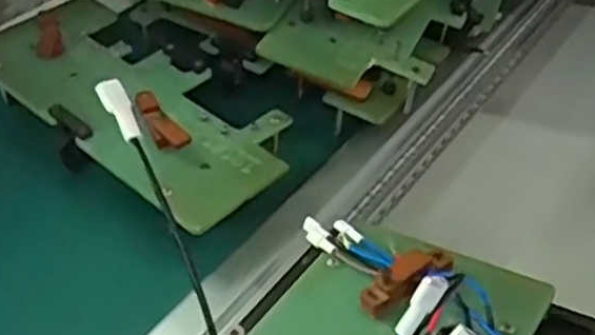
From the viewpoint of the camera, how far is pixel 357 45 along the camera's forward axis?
0.613 metres

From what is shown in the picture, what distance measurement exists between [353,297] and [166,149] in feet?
0.619

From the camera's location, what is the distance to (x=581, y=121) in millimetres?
1120

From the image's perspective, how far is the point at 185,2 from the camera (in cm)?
64.6

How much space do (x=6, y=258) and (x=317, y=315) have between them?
0.387 meters

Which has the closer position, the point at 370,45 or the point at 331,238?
the point at 331,238

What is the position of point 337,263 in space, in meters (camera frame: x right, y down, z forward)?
(0.024, 0.059, 0.467)

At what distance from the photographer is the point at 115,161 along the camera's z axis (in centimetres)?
54.7

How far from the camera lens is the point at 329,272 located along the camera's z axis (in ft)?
1.523

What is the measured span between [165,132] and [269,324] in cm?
18.1

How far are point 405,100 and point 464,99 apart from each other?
5.26 inches

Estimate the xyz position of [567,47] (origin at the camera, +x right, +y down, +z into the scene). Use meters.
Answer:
(0.379, -0.168, 1.092)

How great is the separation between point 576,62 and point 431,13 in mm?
525

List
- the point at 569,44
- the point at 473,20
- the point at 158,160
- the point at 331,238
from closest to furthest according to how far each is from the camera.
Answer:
the point at 331,238, the point at 158,160, the point at 473,20, the point at 569,44

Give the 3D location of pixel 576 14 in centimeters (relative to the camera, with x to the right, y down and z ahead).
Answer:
(38.4, -21.1, 106.9)

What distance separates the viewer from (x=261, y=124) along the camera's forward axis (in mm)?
583

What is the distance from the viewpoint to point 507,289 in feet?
1.448

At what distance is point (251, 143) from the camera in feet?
1.859

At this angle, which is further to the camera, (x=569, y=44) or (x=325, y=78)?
(x=569, y=44)

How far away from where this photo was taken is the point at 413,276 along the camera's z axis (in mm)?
431

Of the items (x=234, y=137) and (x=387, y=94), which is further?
(x=387, y=94)

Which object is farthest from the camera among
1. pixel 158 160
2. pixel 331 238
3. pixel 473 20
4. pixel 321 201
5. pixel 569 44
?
pixel 569 44

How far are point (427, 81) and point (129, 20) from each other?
0.931ft
